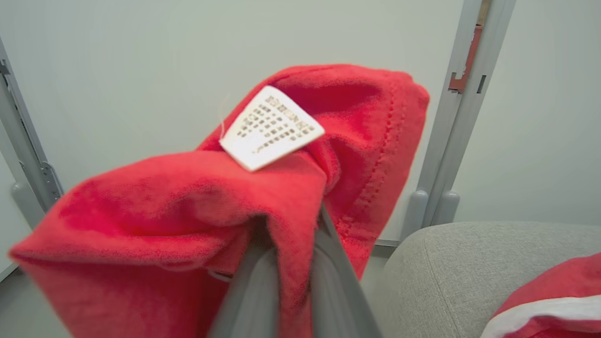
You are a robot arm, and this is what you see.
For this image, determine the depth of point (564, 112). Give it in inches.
Its depth is about 22.6 inches.
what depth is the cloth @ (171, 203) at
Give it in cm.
Around 7.9 centimeters.
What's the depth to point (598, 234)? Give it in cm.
Point (598, 234) sits about 38.9 centimeters away.
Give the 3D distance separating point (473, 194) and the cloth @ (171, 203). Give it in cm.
It's about 73.8 centimeters.
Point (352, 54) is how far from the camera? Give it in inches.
Roughly 22.0 inches from the viewpoint.
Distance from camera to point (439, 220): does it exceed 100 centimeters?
no
